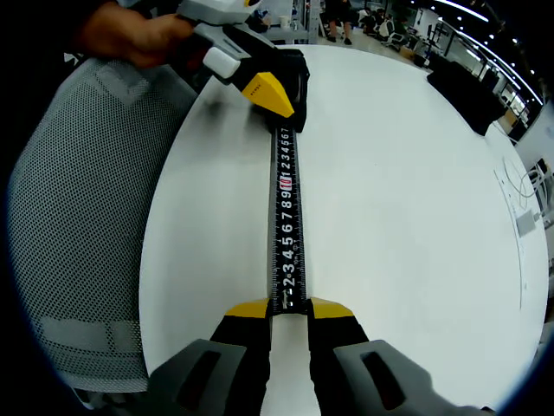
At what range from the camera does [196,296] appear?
0.13 meters

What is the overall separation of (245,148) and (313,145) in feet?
0.24

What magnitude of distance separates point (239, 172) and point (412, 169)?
0.19m

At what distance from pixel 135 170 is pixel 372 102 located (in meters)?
0.34

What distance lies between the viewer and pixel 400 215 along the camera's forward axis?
0.15 meters

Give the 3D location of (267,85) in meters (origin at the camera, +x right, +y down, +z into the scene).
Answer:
(-0.014, -0.110, 0.132)

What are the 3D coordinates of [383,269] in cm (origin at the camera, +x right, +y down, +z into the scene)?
(8.2, 4.7, 13.3)

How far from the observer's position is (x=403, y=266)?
0.13 metres

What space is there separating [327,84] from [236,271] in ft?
0.97

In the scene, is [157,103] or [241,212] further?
[157,103]

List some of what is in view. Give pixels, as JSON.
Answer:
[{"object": "grey mesh chair", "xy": [87, 217]}]

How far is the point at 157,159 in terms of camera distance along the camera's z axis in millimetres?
200

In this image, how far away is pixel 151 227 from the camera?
0.498ft

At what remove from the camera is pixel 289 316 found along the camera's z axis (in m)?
0.12

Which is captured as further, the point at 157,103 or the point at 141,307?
the point at 157,103

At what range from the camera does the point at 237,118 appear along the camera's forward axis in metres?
0.21

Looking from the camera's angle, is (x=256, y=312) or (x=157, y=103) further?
(x=157, y=103)

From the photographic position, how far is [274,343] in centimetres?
11.3
